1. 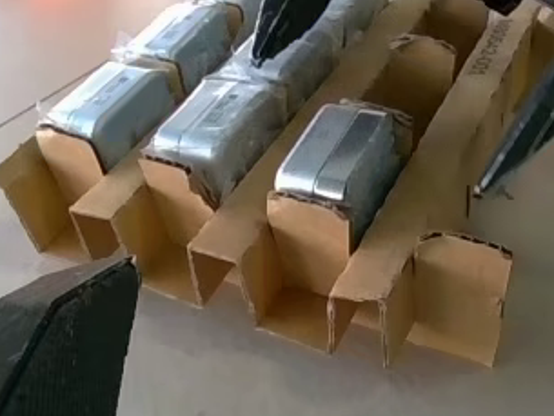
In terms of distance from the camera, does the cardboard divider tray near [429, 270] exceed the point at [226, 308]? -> No.
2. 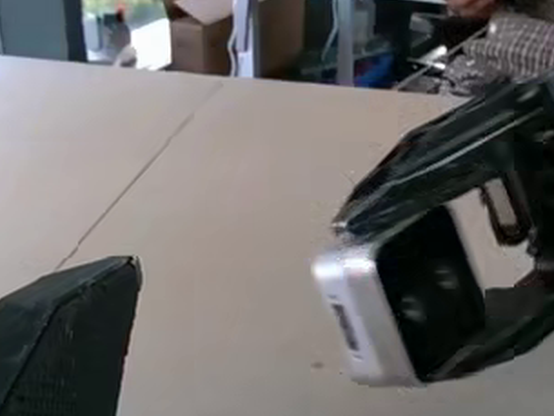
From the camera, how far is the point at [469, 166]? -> 0.18 m.
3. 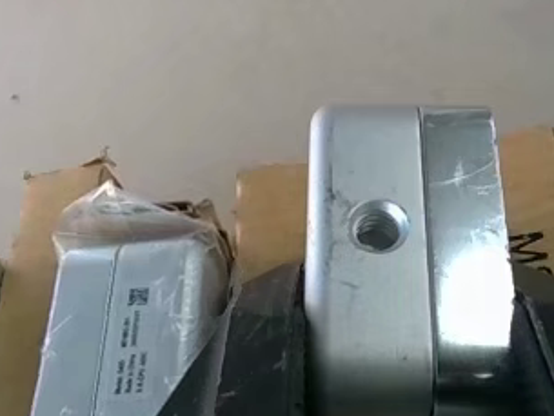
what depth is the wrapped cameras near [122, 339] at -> 0.11 m.
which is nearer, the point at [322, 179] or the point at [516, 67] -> The point at [322, 179].
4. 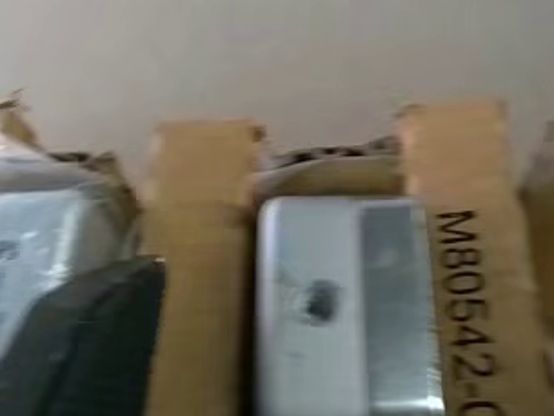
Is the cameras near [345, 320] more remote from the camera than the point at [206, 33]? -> No.
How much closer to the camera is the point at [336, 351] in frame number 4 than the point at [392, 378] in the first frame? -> 0.11 m.
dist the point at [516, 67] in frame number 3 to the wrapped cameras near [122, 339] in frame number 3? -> 0.14 m.
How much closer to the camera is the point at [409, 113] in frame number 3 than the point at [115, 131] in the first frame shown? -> 0.16 m.
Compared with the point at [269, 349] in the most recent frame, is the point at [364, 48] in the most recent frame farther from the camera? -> Yes.
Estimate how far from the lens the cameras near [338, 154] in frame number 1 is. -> 0.21 m.
